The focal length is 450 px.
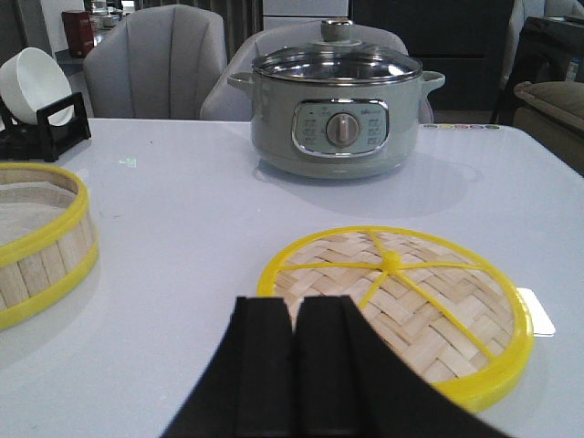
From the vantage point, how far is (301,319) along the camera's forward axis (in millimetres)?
107

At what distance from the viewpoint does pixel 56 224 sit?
390 mm

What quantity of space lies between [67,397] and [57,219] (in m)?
0.154

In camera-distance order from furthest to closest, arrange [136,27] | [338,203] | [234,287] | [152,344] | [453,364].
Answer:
[136,27] > [338,203] > [234,287] > [152,344] > [453,364]

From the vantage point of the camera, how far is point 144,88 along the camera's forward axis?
154.3cm

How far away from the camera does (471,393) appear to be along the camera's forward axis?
0.945 ft

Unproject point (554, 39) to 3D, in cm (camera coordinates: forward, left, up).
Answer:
(176.9, -103.6, 66.0)

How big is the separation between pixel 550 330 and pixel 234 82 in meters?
0.487

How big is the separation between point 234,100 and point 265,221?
1.653ft

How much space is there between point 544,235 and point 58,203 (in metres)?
0.538

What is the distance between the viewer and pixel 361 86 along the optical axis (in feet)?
1.794

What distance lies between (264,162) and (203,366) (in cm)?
40.7

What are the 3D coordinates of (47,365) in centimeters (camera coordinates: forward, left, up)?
(33.5, 17.8, -11.6)

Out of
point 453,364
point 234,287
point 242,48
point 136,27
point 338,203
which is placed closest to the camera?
point 453,364

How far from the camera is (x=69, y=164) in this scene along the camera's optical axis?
0.687 m

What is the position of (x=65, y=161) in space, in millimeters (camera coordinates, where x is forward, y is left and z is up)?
(703, 347, 74)

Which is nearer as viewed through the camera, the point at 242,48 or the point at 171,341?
the point at 171,341

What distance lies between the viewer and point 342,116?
1.810 feet

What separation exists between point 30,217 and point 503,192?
573 millimetres

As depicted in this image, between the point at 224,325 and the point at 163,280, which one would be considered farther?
the point at 163,280

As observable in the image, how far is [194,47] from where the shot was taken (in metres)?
1.451

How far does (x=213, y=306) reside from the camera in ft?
1.295

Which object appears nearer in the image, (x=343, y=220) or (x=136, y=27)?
(x=343, y=220)
